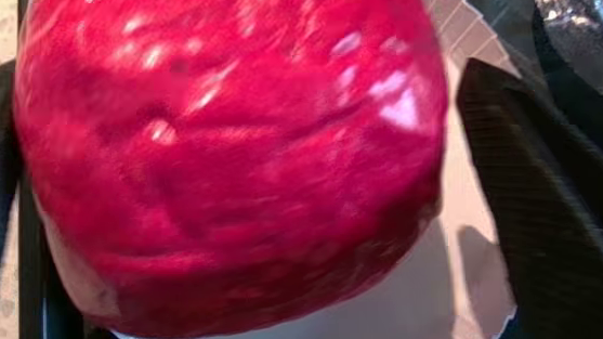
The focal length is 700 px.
[INFO] the point at (x=588, y=34) camera range: 7.2 in
[INFO] the point at (x=493, y=338) depth estimate: 7.2 in
[INFO] the point at (x=77, y=337) distance from lens: 7.2 in
[INFO] the point at (x=569, y=68) distance from viewpoint: 7.8 in
